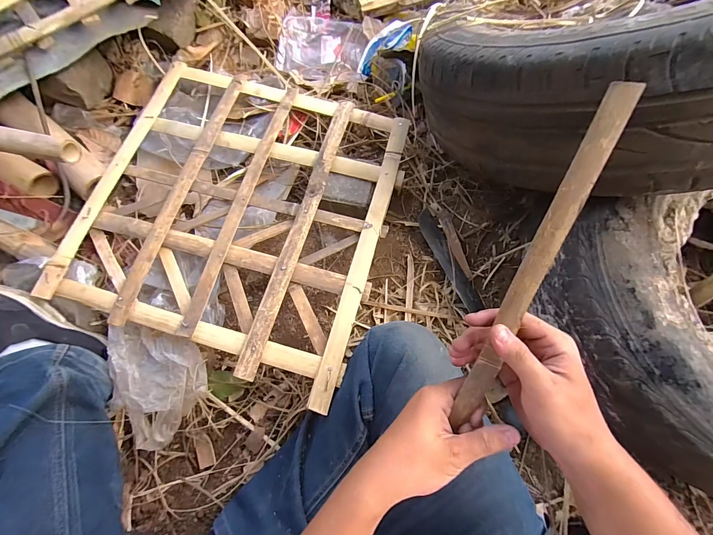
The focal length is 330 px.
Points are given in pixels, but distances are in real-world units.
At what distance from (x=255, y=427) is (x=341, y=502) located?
326 mm

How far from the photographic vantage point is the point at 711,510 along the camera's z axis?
0.508 metres

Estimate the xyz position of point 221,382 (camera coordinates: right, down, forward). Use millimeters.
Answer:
(-222, 189, 547)

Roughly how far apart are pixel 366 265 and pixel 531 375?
0.322 meters

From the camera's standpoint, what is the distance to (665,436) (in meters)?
0.374

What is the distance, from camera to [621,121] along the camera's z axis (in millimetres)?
208

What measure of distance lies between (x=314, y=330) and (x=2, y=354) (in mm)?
447

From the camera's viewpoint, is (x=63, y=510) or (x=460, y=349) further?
(x=63, y=510)

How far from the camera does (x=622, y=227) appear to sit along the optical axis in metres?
0.411

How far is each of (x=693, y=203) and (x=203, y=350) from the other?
78.8cm

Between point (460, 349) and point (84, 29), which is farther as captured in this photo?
point (84, 29)

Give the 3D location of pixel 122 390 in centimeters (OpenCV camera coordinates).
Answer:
(-36.3, 19.0, 51.4)

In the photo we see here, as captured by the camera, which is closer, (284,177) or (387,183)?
(387,183)

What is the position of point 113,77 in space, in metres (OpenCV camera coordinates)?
(-0.568, -0.444, 0.777)

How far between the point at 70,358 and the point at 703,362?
824mm

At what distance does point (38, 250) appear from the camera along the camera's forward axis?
575 mm

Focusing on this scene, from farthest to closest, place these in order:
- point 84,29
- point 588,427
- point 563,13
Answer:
1. point 84,29
2. point 563,13
3. point 588,427

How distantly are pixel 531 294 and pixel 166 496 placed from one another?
60.8cm

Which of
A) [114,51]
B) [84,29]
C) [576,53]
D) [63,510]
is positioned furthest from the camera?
[114,51]

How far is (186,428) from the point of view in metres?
0.531

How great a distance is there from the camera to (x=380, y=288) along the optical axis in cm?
59.5

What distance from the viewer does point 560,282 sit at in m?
0.439

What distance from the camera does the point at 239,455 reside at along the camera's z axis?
1.791 feet
